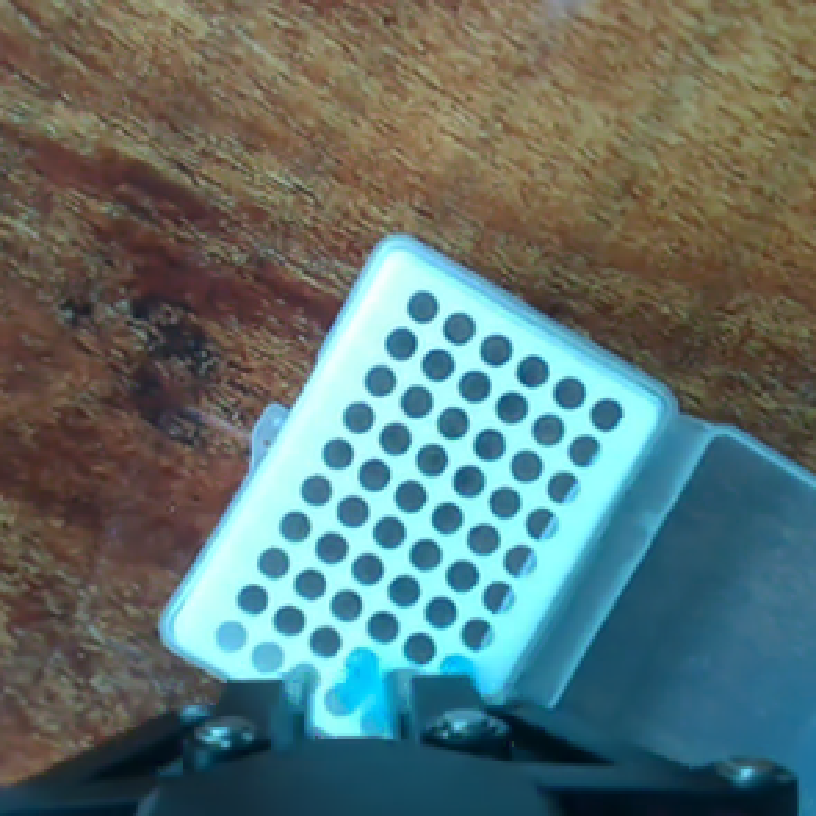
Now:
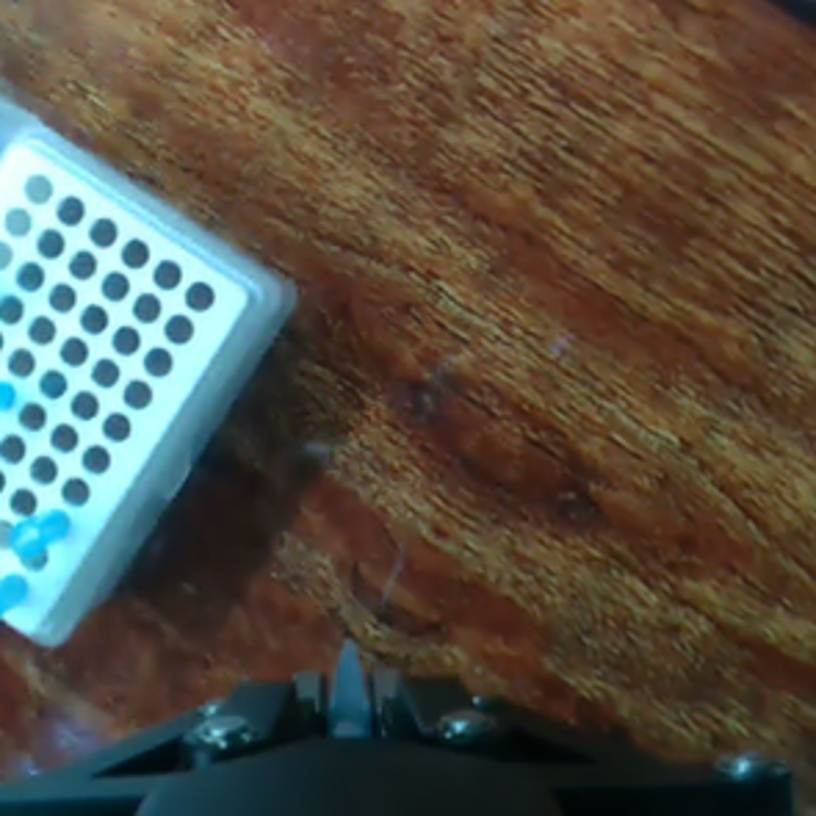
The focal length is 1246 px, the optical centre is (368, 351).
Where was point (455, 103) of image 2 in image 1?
out of view
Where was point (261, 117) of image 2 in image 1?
out of view
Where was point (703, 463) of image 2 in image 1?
out of view
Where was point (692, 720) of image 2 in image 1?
out of view
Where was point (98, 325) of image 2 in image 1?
out of view
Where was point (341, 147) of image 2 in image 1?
out of view
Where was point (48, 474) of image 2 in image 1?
out of view
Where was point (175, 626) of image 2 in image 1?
out of view
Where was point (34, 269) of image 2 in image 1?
out of view
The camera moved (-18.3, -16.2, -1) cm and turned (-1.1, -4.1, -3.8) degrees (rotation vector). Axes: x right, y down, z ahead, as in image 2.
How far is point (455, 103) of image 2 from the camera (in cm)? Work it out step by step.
Match in image 1: out of view, so can't triangulate
Depth ≈ 38.2 cm
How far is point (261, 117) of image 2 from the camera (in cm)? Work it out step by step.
Match in image 1: out of view, so can't triangulate
Depth ≈ 38.9 cm
